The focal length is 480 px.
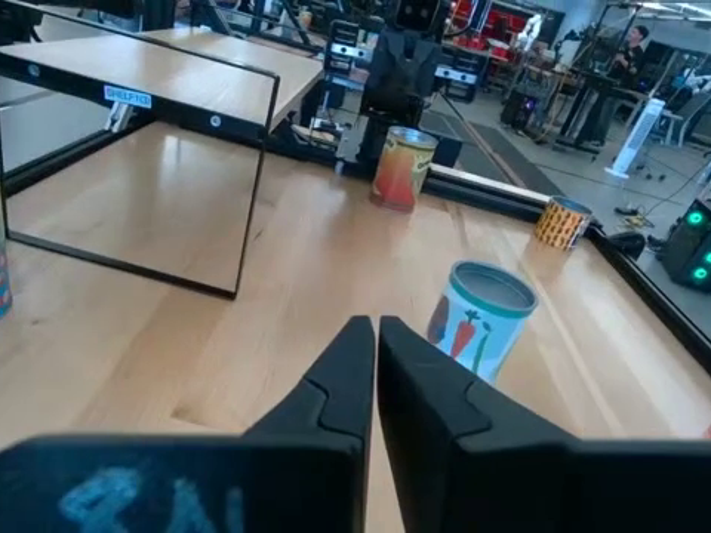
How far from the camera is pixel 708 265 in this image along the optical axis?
327.1 centimetres

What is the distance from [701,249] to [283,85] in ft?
11.833

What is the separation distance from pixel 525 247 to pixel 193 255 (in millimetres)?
461

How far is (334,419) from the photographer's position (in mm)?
63

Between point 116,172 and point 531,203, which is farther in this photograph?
point 531,203

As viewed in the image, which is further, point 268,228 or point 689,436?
point 268,228

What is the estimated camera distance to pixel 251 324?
0.371m

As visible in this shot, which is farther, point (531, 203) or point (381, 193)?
point (531, 203)

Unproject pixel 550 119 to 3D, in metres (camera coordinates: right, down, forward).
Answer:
(1.950, -1.487, 4.952)

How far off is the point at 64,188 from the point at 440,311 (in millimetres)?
395

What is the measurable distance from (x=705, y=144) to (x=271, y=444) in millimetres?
5655

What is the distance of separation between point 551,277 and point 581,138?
4865mm

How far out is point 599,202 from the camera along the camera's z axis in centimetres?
399.7

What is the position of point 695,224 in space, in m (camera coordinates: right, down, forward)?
(2.273, -0.285, 3.362)

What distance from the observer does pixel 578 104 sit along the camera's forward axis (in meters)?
4.733

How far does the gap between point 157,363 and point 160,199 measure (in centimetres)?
25.7

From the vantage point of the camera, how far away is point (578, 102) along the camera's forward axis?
472.3 centimetres

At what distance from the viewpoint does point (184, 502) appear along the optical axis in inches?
1.33

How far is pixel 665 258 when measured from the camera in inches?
139.25

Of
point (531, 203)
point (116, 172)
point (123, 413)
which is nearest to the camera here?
point (123, 413)

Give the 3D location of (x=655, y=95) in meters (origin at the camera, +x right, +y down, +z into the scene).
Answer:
(2.695, -1.545, 4.483)

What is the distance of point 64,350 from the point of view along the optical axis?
0.969ft

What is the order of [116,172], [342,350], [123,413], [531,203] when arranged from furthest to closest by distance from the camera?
[531,203] → [116,172] → [123,413] → [342,350]
